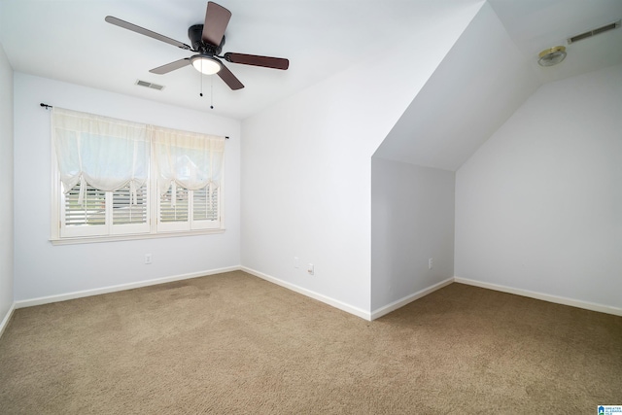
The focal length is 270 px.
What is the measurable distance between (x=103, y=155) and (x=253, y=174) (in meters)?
2.00

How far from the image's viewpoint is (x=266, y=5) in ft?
6.64

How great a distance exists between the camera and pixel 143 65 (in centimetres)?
291

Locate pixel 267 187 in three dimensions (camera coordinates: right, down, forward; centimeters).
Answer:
(-67, -32, 420)

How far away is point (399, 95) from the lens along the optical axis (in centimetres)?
254

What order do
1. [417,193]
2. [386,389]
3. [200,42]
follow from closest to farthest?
[386,389] → [200,42] → [417,193]

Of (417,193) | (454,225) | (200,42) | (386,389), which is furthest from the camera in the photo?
(454,225)

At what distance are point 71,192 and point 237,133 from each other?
248 centimetres

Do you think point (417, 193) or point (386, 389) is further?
point (417, 193)

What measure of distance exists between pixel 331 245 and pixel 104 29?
2.96m

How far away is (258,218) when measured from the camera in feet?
14.4

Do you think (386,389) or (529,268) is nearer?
(386,389)

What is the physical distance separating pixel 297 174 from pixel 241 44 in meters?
1.63

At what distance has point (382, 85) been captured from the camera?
268cm

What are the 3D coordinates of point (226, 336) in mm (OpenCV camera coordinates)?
(-757, 1164, 2426)

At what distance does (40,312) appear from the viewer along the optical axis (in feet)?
9.59

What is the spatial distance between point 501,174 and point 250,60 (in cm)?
356

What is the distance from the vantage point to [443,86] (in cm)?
249

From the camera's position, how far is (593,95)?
3.06 metres

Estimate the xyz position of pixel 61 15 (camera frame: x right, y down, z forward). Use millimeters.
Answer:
(-1994, -1540, 2154)

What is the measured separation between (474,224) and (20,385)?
4.96 metres

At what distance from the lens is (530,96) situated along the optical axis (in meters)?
3.46

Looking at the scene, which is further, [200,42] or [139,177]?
[139,177]
